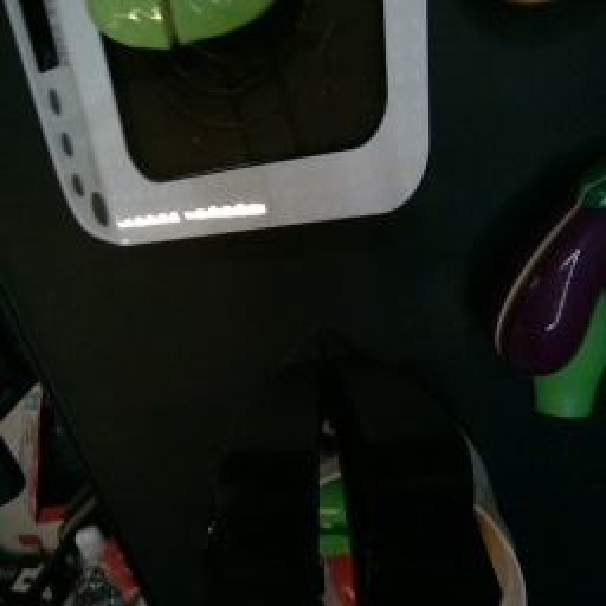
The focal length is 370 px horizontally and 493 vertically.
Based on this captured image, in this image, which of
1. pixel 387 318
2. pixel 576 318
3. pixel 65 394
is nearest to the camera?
pixel 576 318

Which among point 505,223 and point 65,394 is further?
point 65,394

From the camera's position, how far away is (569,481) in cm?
20.1

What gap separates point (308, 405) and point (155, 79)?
0.146m

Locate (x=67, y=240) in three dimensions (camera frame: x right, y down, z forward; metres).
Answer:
(-0.139, -0.027, 0.216)

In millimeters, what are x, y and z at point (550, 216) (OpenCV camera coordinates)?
(99, -26, 148)

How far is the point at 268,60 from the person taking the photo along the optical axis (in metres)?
0.162

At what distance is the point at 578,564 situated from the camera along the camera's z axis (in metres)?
0.218

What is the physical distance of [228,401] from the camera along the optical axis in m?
0.226

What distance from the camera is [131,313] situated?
0.725 feet

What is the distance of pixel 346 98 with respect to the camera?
16.0 centimetres

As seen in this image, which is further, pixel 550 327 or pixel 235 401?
pixel 235 401

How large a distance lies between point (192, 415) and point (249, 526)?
0.577ft

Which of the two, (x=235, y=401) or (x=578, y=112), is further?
(x=235, y=401)

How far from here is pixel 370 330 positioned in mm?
194

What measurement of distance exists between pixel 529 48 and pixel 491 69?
0.014 m

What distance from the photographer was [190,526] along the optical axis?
271mm

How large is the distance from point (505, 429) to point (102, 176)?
0.773ft

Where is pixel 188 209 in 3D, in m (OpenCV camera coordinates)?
(-0.059, -0.035, 0.189)

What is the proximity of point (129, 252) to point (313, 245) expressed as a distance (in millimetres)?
106

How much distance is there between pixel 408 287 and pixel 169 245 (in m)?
0.128

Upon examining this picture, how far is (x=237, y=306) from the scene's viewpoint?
20.5 cm

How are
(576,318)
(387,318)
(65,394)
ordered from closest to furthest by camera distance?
(576,318) < (387,318) < (65,394)
